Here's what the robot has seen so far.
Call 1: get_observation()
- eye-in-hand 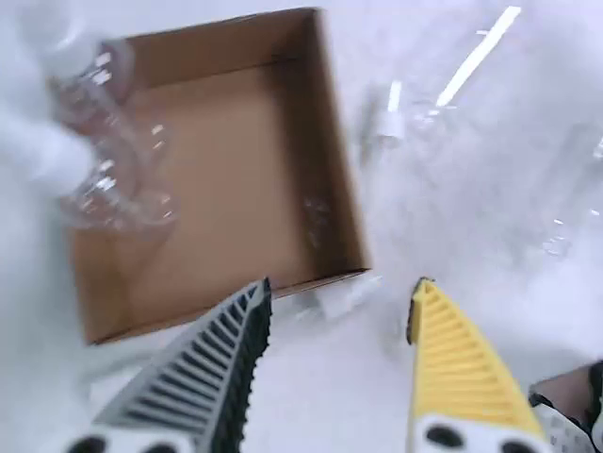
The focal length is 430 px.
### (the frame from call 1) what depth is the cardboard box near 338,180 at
From where the picture was taken, the cardboard box near 338,180 is about 26.0 centimeters away.

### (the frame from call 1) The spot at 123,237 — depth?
The z-distance from the camera to the spot at 123,237 is 27.3 centimeters.

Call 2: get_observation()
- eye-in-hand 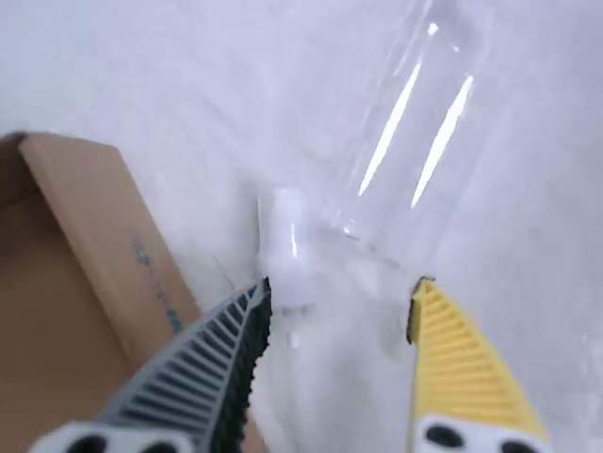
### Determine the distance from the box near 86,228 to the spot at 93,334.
The straight-line distance between the box near 86,228 and the spot at 93,334 is 6.1 centimeters.

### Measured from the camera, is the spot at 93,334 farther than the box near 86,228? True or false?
True

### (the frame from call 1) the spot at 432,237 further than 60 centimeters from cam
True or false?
False

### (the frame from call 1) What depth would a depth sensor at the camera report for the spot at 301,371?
The spot at 301,371 is at a depth of 27.1 centimeters.

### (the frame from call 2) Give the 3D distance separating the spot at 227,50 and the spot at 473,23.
Taking depth into account, the spot at 227,50 and the spot at 473,23 are 9.3 centimeters apart.

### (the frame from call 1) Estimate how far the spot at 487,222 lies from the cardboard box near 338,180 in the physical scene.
A straight line from the cardboard box near 338,180 to the spot at 487,222 would be 10.6 centimeters long.

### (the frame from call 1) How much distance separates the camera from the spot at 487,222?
The camera sees the spot at 487,222 at a depth of 28.3 centimeters.

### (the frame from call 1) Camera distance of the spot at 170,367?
The spot at 170,367 appears at a camera distance of 9.3 centimeters.

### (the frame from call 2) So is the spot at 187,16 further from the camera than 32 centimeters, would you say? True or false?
False

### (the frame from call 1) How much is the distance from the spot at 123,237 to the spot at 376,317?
The direct distance between the spot at 123,237 and the spot at 376,317 works out to 16.9 centimeters.

